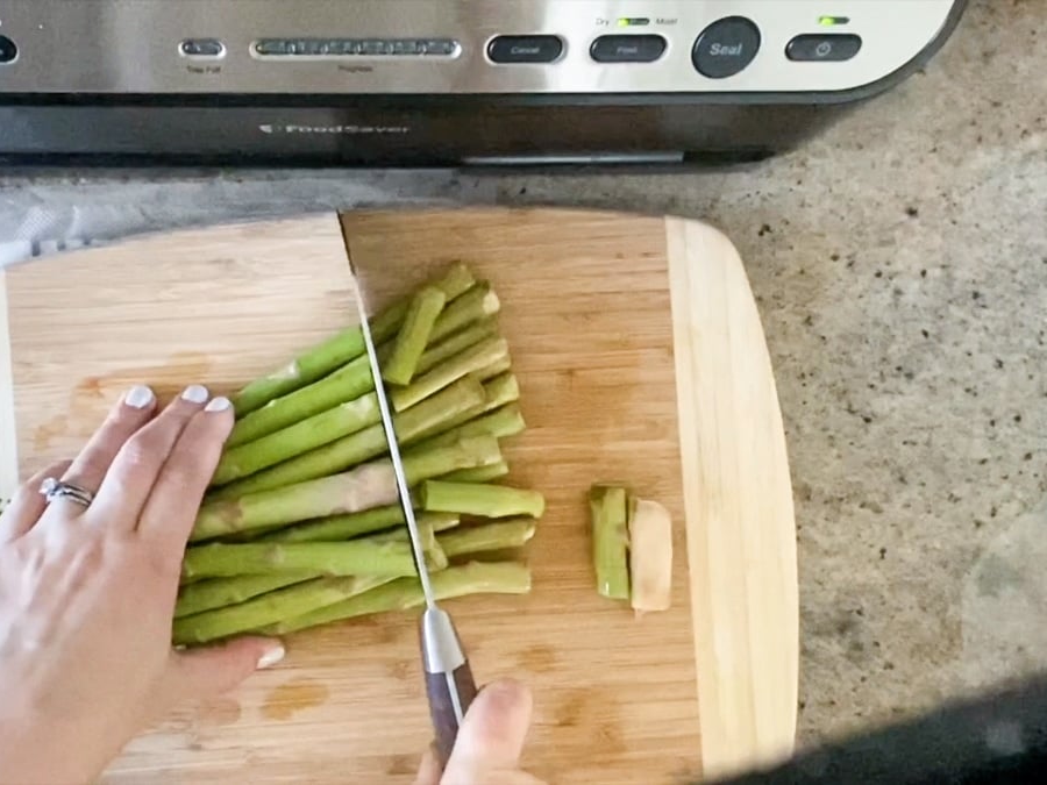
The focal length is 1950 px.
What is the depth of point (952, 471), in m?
0.767
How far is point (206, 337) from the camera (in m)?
0.750
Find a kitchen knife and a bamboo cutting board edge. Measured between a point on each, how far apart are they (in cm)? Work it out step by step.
Kitchen knife: pixel (433, 620), depth ≈ 70.3 cm
Bamboo cutting board edge: pixel (700, 477), depth ≈ 75.2 cm
Difference across the image ≈ 11.7 cm
Depth difference = 75.2 − 70.3 = 4.9 cm
Total distance = √(difference across the image² + depth difference²) = √(11.7² + 4.9²) = 12.7 cm
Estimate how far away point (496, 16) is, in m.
0.632
